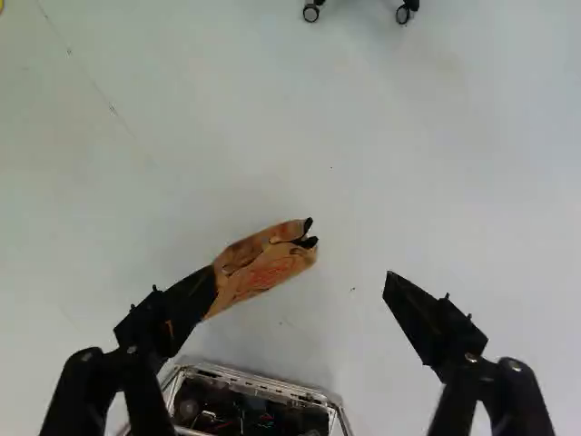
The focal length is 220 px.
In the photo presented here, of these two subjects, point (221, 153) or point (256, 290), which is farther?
point (221, 153)

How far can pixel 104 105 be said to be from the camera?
80.7cm

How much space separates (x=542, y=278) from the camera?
0.838 meters

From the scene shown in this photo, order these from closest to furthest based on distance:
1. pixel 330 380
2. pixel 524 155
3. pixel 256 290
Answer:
1. pixel 256 290
2. pixel 330 380
3. pixel 524 155

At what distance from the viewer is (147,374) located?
0.093 metres

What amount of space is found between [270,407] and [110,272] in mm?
725

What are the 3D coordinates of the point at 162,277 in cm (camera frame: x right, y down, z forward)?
(-49.0, 17.5, 78.0)

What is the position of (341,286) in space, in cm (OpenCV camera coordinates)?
(16.3, 21.5, 80.6)

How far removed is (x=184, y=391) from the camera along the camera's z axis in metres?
0.640

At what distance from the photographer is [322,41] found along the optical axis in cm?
86.1

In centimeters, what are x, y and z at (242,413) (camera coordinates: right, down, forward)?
(-16.8, 56.3, 65.2)

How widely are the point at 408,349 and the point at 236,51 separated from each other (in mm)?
1336

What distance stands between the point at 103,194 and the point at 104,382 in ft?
3.115

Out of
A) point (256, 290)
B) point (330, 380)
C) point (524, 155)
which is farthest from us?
point (524, 155)

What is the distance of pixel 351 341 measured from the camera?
31.35 inches

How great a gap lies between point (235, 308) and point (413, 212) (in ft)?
2.506

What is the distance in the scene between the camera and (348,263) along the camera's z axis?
0.812 metres

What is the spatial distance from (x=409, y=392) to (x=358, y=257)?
21.30 inches

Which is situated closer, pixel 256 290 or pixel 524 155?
pixel 256 290

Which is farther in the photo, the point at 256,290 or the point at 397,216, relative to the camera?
the point at 397,216

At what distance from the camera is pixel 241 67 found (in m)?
0.840

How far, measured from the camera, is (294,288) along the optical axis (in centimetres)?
79.9

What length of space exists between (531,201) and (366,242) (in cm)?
72.7
